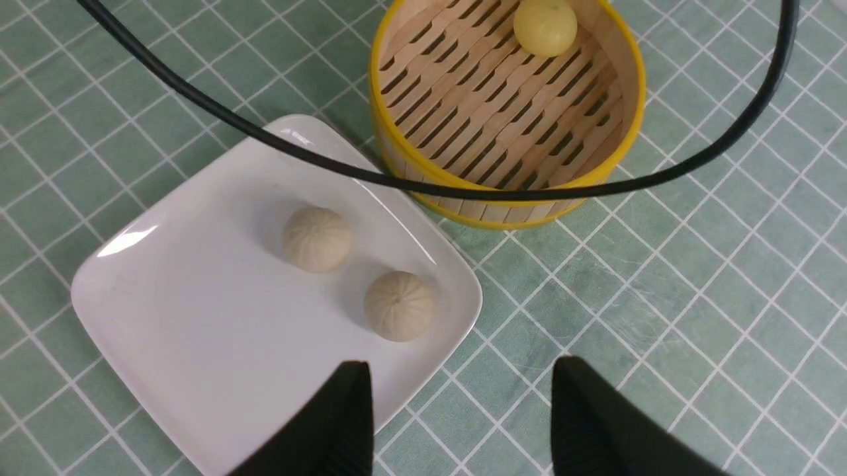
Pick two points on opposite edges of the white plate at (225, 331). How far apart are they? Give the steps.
Physical size ≈ 24.7 cm
Edges: (147, 411), (410, 201)
Size in pixels = √((410 − 147)² + (411 − 201)²) = 337 px
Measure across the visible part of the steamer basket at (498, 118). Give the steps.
Physical size ≈ 22.0 cm
Edges: (371, 94), (644, 94)
Size in pixels = 644 − 371 = 273 px
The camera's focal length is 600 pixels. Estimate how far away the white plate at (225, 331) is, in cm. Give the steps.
Depth = focal length × physical size / size in pixels = 600 × 24.7 / 337 = 44.0 cm
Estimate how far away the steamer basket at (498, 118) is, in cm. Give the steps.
Depth = focal length × physical size / size in pixels = 600 × 22.0 / 273 = 48.4 cm
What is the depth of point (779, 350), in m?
0.494
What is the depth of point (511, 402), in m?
0.461
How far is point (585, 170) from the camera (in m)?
0.489
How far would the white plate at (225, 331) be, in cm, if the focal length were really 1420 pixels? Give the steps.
Depth = focal length × physical size / size in pixels = 1420 × 24.7 / 337 = 104.1 cm
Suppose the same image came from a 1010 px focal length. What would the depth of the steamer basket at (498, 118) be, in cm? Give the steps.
Depth = focal length × physical size / size in pixels = 1010 × 22.0 / 273 = 81.4 cm
